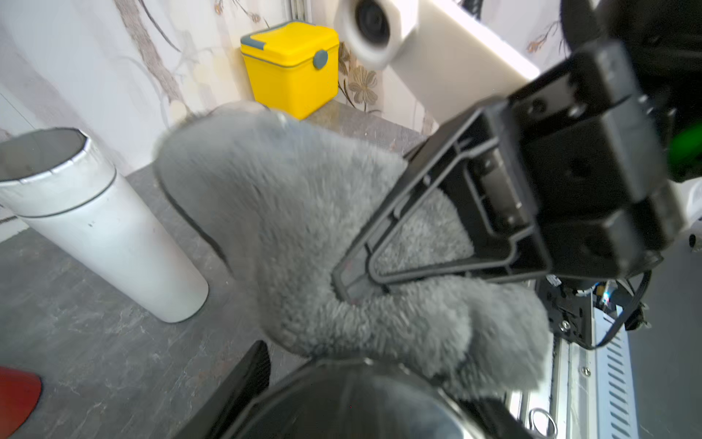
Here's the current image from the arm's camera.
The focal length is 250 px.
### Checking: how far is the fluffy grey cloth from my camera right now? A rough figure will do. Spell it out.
Eight centimetres.

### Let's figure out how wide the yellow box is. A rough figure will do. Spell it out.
Twenty-three centimetres.

